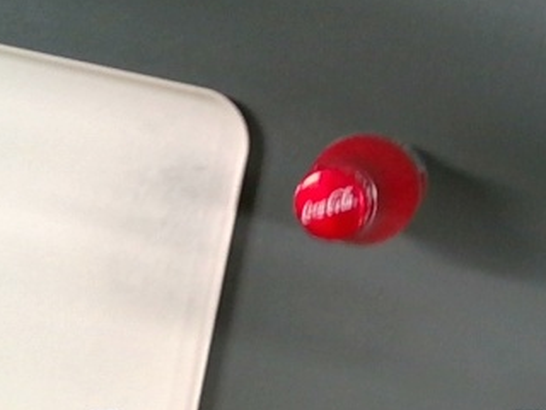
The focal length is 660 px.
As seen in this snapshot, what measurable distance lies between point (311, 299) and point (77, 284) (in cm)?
16.0

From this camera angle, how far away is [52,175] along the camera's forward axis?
460 millimetres

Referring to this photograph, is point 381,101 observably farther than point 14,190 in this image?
No

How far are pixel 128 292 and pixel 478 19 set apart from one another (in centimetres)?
28.5

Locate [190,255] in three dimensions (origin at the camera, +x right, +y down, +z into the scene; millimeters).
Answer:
(-53, 33, 440)

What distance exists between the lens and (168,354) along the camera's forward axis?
17.69 inches

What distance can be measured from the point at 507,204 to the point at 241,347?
19.4cm

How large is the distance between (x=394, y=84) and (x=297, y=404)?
21.4 cm

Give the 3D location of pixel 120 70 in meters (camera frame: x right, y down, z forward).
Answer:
(-0.098, -0.087, 0.440)

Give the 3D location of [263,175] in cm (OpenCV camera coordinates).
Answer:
(-0.5, -1.9, 42.4)

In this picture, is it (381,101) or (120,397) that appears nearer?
(381,101)

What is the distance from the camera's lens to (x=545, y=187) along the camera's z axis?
380mm

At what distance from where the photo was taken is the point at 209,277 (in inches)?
17.22

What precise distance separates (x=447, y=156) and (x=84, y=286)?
256 millimetres

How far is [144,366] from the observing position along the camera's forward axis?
0.454 m

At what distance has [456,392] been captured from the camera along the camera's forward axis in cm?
40.4

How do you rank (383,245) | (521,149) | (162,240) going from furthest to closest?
(162,240) > (383,245) > (521,149)

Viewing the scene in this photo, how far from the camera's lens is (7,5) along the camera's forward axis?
1.503 feet

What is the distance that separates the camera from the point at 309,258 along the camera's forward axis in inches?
16.57

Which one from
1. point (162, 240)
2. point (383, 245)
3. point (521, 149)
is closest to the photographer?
point (521, 149)

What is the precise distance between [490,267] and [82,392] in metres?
0.287

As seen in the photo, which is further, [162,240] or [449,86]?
[162,240]

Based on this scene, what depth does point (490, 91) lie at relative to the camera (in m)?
0.384
